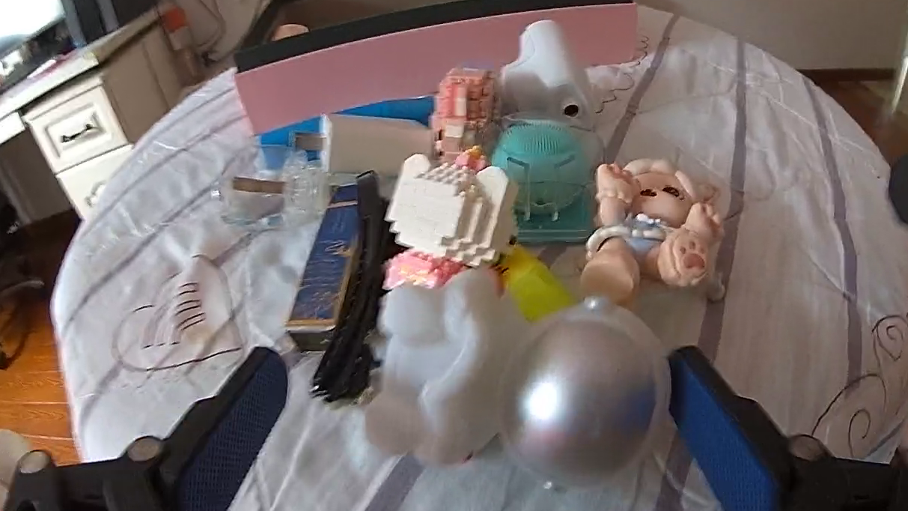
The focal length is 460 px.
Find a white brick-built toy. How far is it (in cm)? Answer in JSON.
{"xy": [445, 213], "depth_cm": 13.7}
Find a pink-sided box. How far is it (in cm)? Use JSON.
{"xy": [438, 55], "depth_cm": 28.5}
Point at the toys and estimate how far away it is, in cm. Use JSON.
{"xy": [537, 290], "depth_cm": 14.1}
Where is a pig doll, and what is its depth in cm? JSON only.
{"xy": [655, 228], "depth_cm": 13.5}
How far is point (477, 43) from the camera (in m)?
0.286
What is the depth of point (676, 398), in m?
0.095
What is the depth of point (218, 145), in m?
0.273
